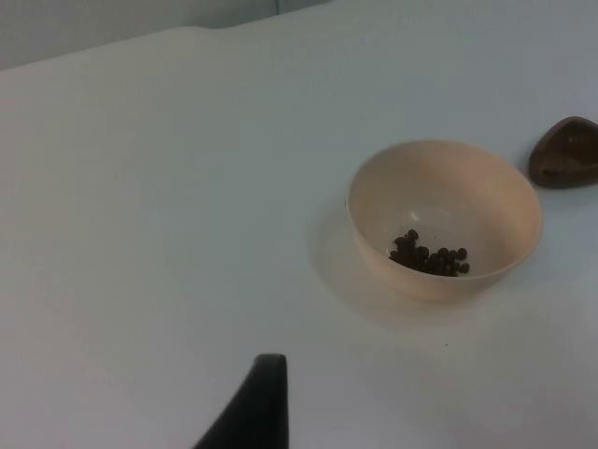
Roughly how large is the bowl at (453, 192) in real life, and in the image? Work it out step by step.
Real span ≈ 14.6 cm
Edges: (356, 241), (534, 192)
Span in the image = √((534 - 356)² + (241 - 192)²) = 185 px
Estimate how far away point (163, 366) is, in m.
0.428
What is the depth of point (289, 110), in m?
0.621
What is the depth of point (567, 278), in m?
0.478
